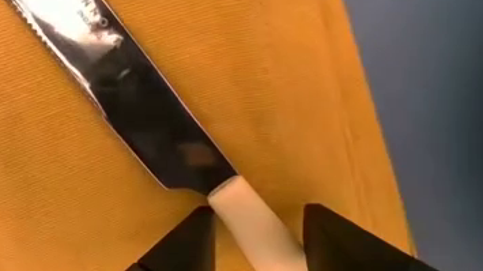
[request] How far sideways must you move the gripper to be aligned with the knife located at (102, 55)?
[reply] 1.4 inches left, more or less.
